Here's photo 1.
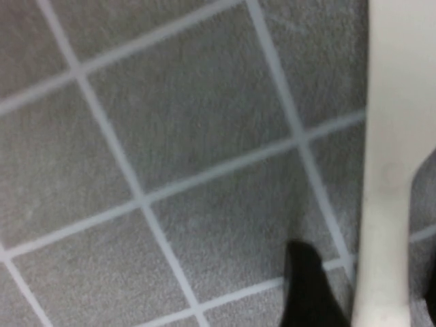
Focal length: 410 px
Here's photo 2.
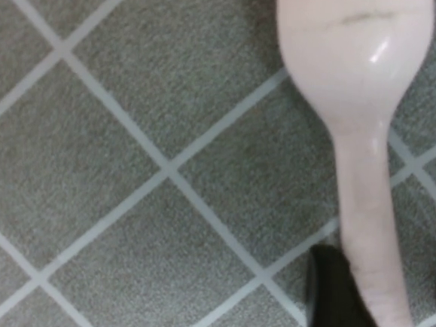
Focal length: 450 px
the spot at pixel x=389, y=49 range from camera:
89 mm
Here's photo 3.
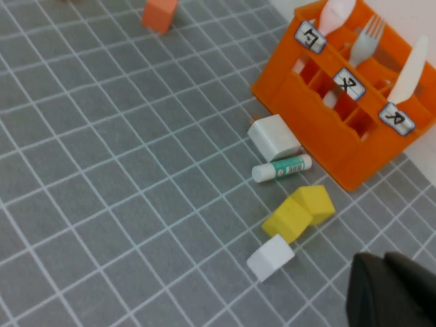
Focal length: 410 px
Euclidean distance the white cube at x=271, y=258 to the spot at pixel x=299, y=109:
221 mm
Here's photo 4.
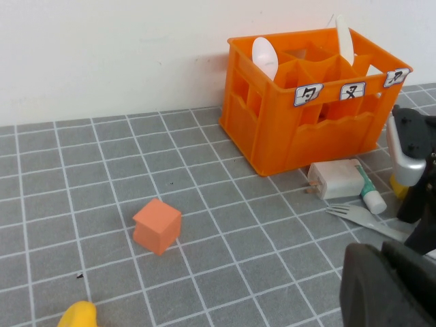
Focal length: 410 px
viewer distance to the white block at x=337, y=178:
507 mm
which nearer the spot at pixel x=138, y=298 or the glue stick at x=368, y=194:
The spot at pixel x=138, y=298
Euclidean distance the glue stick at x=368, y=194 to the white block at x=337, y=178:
43 mm
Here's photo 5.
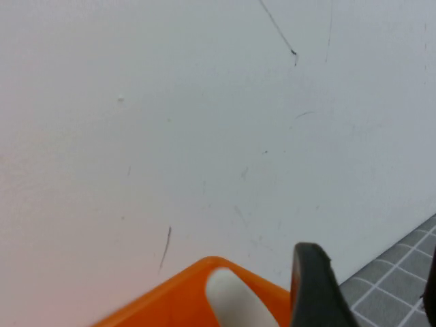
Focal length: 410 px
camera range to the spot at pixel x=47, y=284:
210 mm
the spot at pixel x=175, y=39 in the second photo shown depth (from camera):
115 mm
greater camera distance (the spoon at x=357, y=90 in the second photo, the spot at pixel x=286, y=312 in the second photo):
The spot at pixel x=286, y=312 in the second photo
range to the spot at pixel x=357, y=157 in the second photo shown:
103 mm
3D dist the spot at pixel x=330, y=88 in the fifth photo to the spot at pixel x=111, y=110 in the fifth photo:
197 mm
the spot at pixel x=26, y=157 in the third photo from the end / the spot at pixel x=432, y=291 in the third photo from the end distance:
391 mm
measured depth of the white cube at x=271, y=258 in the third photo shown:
400 mm
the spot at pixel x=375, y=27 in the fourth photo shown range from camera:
660 mm
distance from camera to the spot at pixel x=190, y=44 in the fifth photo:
231 mm
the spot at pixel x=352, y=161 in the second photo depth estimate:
103 mm
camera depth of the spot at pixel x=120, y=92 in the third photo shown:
486 mm
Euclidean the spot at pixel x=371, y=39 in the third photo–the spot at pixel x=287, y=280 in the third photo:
299 mm
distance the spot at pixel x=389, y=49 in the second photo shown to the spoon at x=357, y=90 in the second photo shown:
10 mm
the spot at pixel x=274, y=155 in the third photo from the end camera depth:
498 mm
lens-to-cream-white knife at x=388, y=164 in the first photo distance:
114 mm
